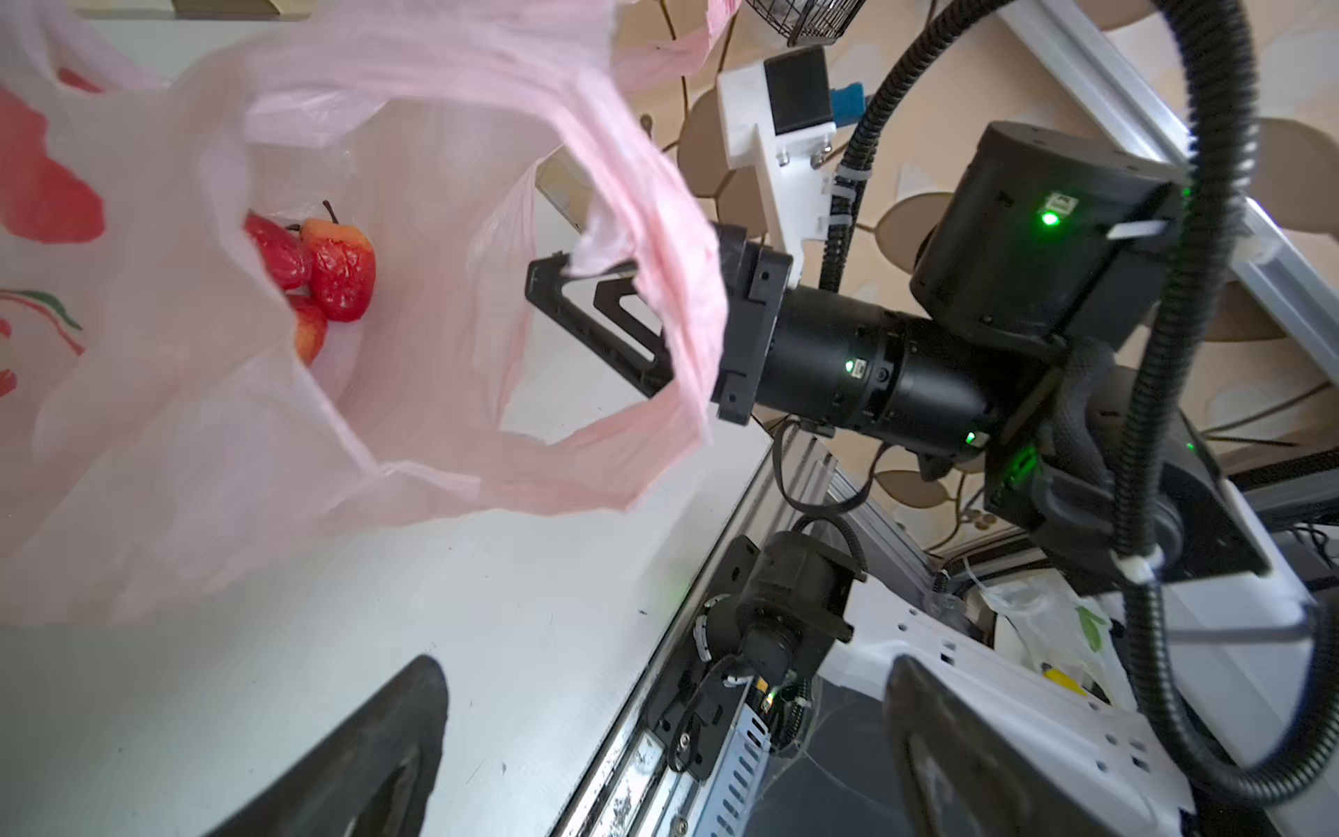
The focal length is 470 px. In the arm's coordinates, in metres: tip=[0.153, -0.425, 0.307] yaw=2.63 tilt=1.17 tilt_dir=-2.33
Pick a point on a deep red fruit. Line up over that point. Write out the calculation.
Deep red fruit: at (286, 257)
Where the gripper would land: (435, 759)
Gap right in the picture ≈ -0.180 m
Gap up in the picture ≈ 0.262 m
Picture right, in the arm's axes = (cos(yaw), sin(yaw)) = (cos(2.63), sin(2.63)) = (-0.872, 0.490)
Picture up, in the arm's axes = (-sin(yaw), cos(yaw)) = (-0.490, -0.872)
Move = gap right × picture right + gap up × picture up = -0.180 × (-0.872, 0.490) + 0.262 × (-0.490, -0.872) = (0.029, -0.317) m
New position = tip + move = (0.153, -0.425) + (0.029, -0.317) = (0.182, -0.742) m
Distance to move = √(0.029² + (-0.317)²) = 0.318 m
Lined up already (within 0.02 m)? 0.318 ≥ 0.02, so no
